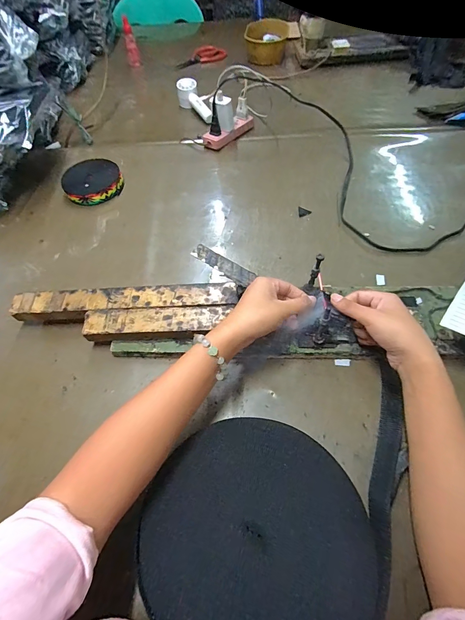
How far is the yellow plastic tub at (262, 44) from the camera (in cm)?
95.8
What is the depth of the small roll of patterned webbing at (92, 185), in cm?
64.7
